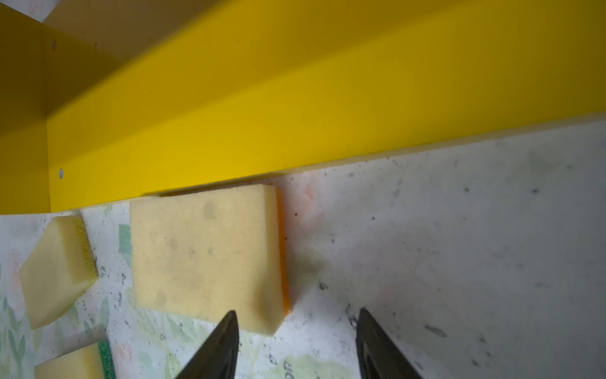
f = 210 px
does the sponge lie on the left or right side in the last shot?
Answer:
left
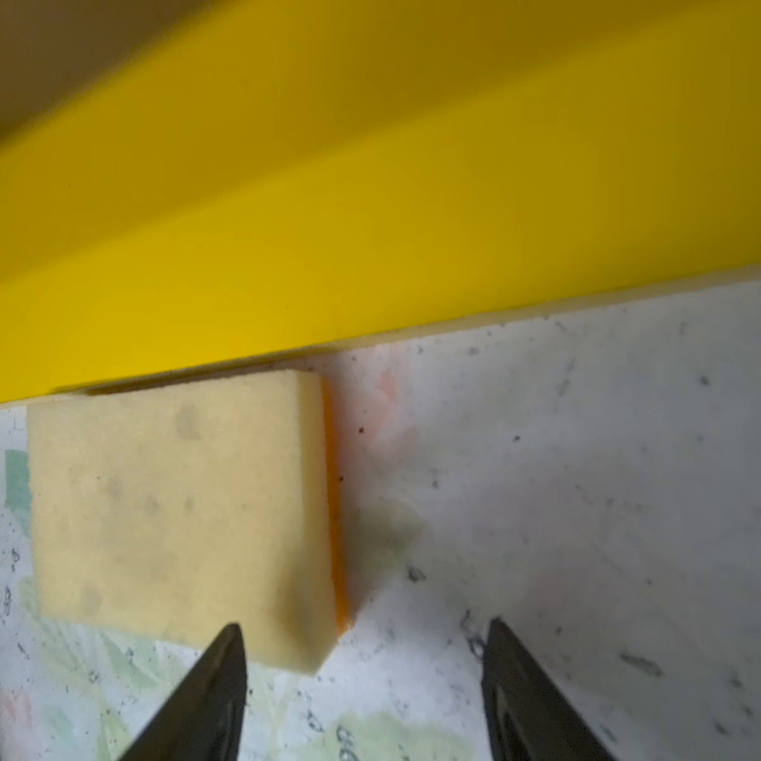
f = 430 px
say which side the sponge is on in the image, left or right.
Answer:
left
